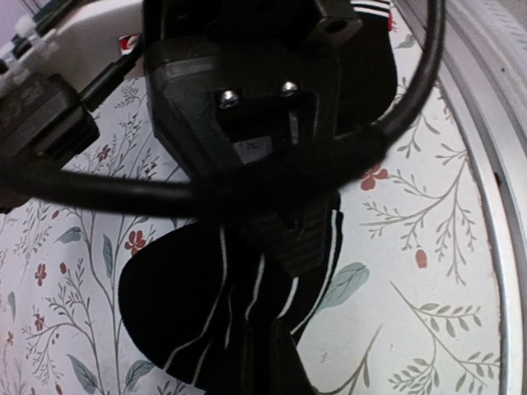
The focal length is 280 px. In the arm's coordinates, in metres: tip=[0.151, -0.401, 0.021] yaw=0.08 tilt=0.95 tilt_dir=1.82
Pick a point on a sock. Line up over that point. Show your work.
Sock: pixel (368, 92)
Where the gripper would land: (262, 335)
Offset right in the picture ≈ 0.060 m
Offset up in the picture ≈ 0.119 m
Picture right, in the arm's axes = (cos(yaw), sin(yaw)) = (cos(0.08), sin(0.08)) = (0.997, 0.080)
Picture up, in the arm's axes = (-sin(yaw), cos(yaw)) = (-0.080, 0.997)
Move = offset right · picture right + offset up · picture up = 0.060 · (0.997, 0.080) + 0.119 · (-0.080, 0.997) = (0.050, 0.123) m
Target = tip + move = (0.151, -0.401) + (0.050, 0.123) = (0.201, -0.278) m
Length of the move = √(0.050² + 0.123²) = 0.133 m
Lined up before the move (within 0.02 m)? 0.133 ≥ 0.02, so no
